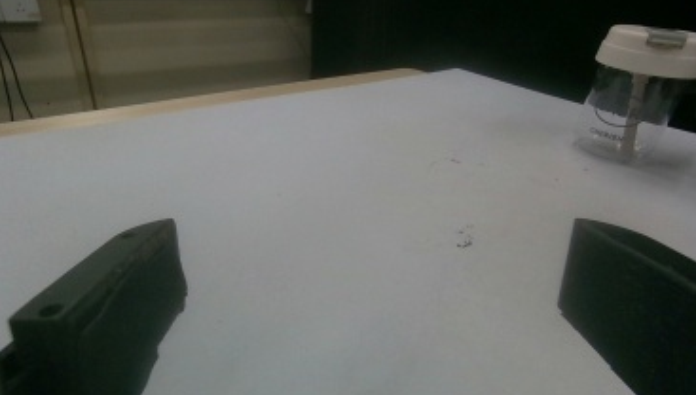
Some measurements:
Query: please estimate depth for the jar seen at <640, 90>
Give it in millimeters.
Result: approximately 376 mm
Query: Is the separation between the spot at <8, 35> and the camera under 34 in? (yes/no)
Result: no
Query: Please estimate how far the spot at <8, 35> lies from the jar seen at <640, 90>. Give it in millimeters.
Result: approximately 1435 mm
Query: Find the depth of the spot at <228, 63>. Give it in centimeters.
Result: approximately 162.6 cm
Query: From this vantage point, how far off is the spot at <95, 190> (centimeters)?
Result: approximately 27.6 cm
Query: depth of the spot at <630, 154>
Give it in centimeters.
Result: approximately 40.6 cm
